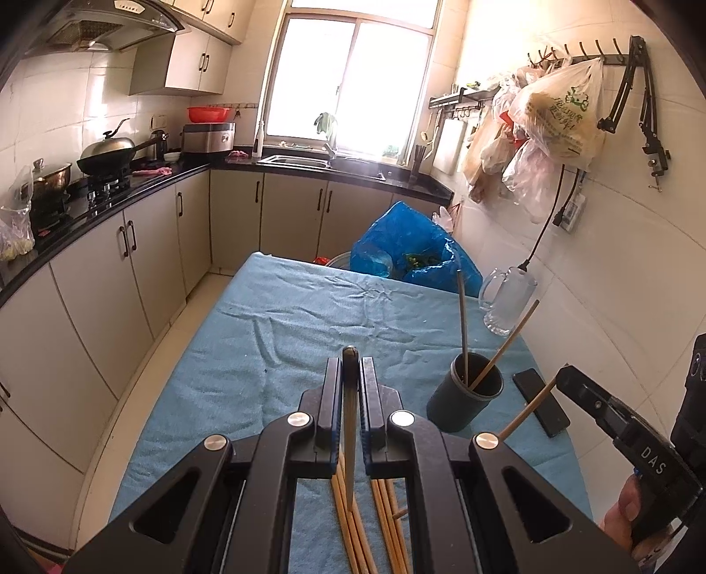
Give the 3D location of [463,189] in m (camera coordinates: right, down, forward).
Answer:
(0.608, -0.569, 1.284)

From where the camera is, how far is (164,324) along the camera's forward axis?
119.3 cm

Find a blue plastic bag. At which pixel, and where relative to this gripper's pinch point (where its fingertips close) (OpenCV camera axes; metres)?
(410, 247), offset (0.210, -0.202, 0.800)

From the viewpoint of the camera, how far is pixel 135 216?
797mm

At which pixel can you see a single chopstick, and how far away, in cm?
(349, 424), 11.8 cm

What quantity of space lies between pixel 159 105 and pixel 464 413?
7.122 feet

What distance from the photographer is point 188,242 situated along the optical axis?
4.332 ft

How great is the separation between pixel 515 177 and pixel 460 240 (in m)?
0.64

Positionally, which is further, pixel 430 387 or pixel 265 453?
pixel 430 387

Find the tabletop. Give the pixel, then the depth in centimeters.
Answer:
[273,336], 44.4 centimeters

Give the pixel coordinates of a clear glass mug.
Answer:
[507,300]

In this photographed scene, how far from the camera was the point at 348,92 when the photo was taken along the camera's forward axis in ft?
5.29

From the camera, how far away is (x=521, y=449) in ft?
1.08

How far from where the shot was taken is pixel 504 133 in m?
0.73

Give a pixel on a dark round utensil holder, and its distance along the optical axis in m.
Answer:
(463, 404), 0.314 m

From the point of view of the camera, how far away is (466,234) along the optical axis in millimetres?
1215

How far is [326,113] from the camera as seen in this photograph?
1475 mm

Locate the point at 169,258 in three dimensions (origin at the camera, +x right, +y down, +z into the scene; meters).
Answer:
(-0.924, -0.189, 1.155)

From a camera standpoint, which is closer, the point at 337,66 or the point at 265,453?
the point at 265,453

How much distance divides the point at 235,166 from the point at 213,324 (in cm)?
129.1

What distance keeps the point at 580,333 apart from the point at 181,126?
8.114 ft

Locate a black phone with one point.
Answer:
[540, 409]

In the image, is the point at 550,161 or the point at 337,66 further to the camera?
the point at 337,66
